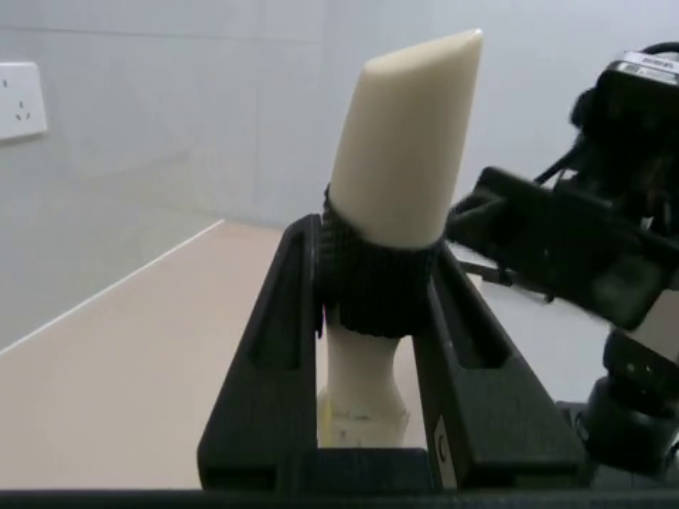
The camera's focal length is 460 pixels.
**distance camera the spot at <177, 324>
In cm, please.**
70.2 centimeters.

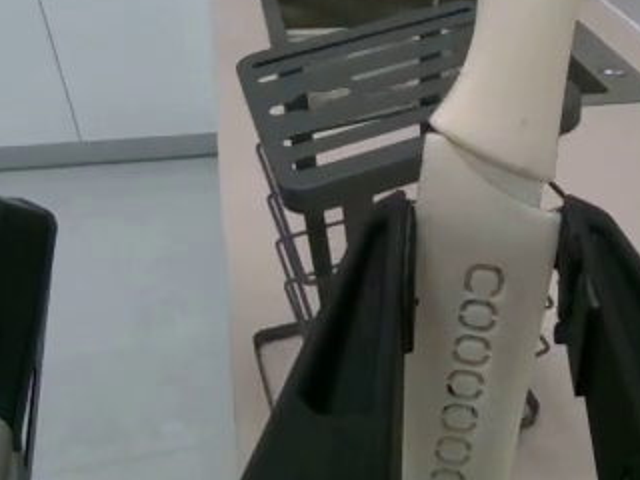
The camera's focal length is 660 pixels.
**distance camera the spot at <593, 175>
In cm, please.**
54.3 centimeters.

